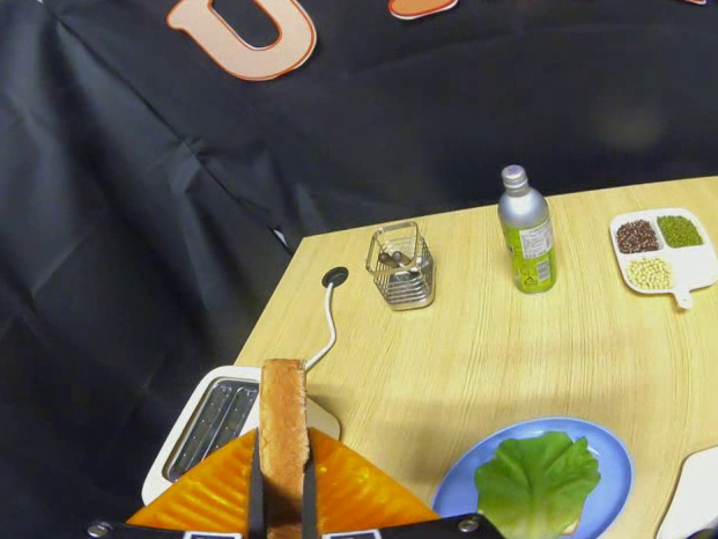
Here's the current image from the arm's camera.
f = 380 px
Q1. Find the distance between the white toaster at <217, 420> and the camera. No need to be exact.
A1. About 0.35 meters

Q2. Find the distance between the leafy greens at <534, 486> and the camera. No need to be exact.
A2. About 0.27 meters

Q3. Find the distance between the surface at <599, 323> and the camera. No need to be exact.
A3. About 0.40 meters

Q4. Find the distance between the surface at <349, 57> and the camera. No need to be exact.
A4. About 0.61 meters

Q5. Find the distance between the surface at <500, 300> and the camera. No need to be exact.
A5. About 0.51 meters

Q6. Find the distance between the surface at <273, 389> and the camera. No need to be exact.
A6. About 0.13 meters

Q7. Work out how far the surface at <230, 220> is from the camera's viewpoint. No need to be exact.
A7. About 1.02 meters

